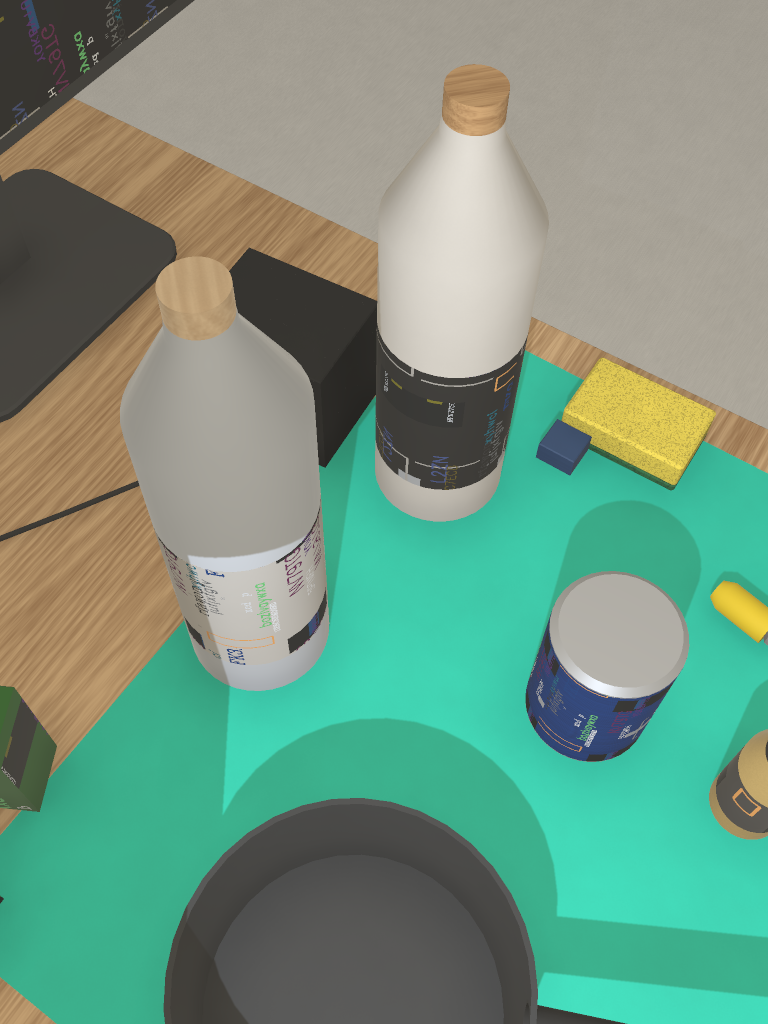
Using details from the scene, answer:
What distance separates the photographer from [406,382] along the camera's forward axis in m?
0.613

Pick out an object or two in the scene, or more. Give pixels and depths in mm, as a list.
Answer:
- block (563,447): 740 mm

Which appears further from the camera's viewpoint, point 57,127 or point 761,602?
point 57,127

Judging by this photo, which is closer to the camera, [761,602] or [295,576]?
[295,576]

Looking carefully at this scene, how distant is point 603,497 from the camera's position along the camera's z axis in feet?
2.428

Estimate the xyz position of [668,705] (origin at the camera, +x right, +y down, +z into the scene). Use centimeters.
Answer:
(17.5, 11.9, 66.1)

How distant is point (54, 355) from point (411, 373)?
31.7 centimetres

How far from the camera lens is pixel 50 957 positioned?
58.1cm

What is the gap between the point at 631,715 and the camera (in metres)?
0.574

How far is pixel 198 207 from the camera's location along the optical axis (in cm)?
88.2

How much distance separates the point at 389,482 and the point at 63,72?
372 mm

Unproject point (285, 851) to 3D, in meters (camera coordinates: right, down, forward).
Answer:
(-0.052, 0.181, 0.571)

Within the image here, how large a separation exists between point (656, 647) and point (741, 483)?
233 mm

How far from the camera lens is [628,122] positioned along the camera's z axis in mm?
2327

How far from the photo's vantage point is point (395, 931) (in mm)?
587

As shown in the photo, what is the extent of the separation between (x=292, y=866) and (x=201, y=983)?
3.00 inches

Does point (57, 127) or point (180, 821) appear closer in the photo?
point (180, 821)

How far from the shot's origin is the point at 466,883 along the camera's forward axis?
56.1cm
